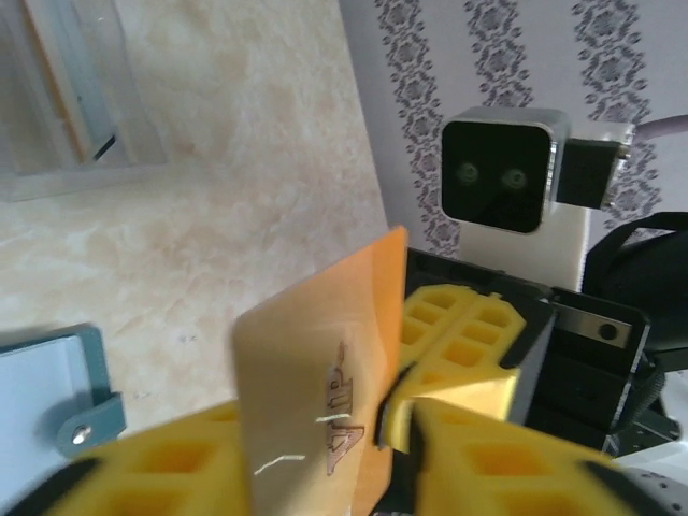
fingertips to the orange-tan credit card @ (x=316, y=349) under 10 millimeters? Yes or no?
No
